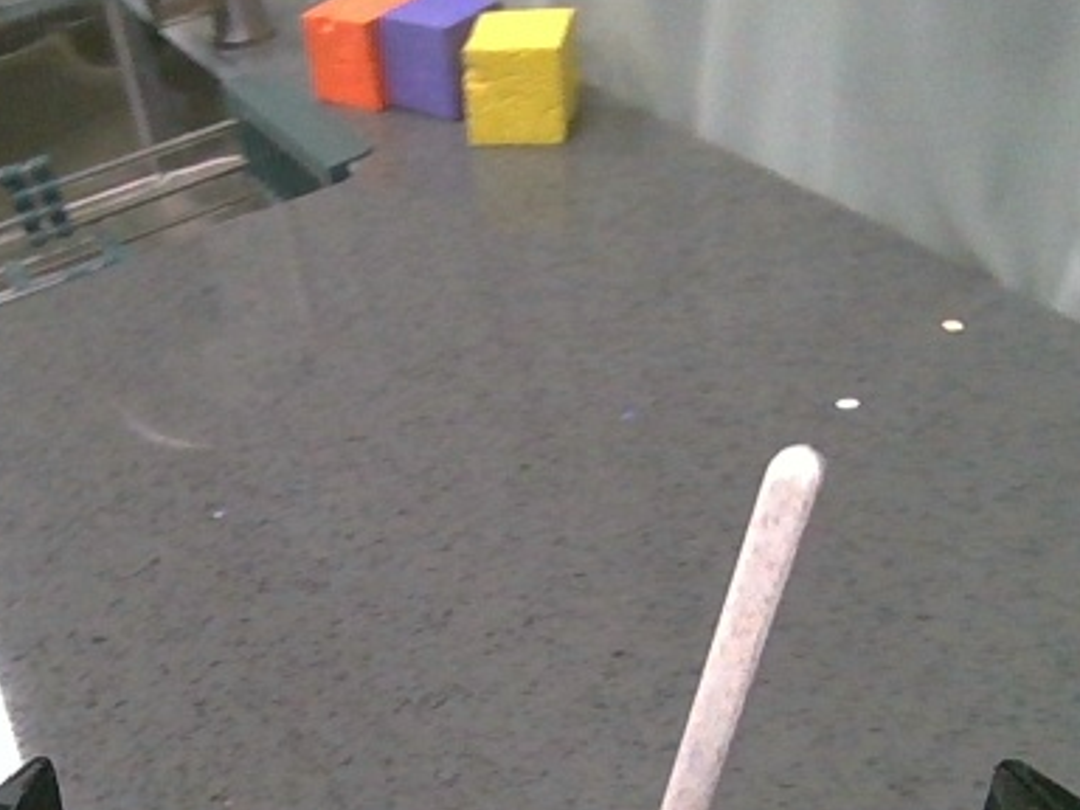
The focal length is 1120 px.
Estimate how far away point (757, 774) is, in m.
0.346
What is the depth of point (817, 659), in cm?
37.4
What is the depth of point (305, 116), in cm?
77.3
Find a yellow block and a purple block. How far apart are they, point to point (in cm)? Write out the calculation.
Yellow block: at (524, 49), depth ≈ 65.4 cm
Purple block: at (428, 26), depth ≈ 69.8 cm
Gap in the image plane ≈ 6.5 cm
Depth gap = 69.8 - 65.4 = 4.4 cm
Total distance = sqrt(gap in the image plane^2 + depth gap^2) = sqrt(6.5^2 + 4.4^2) = 7.8 cm
